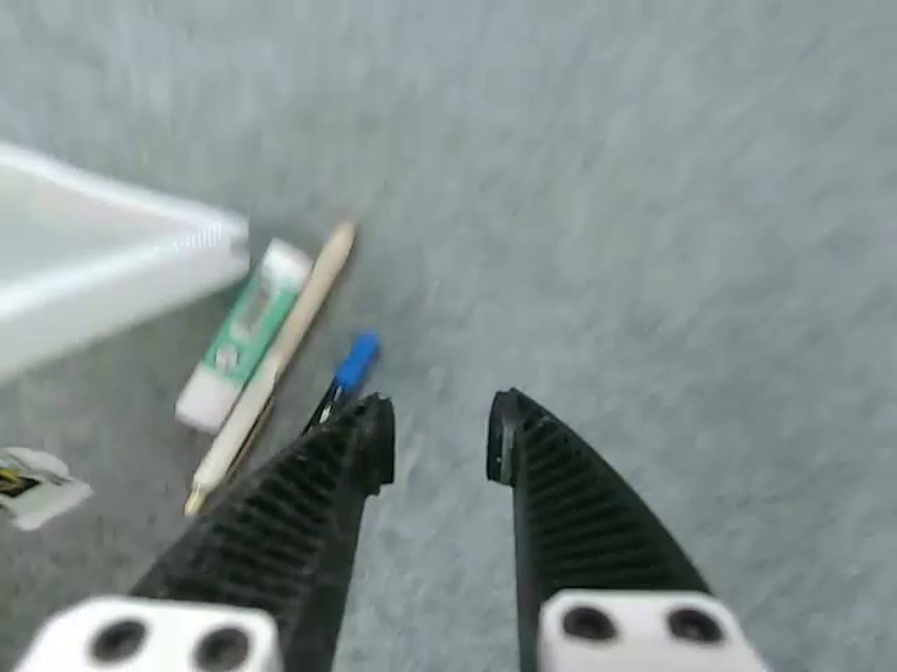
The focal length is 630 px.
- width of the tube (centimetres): 2.1
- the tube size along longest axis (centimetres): 8.4
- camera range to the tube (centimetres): 26.5
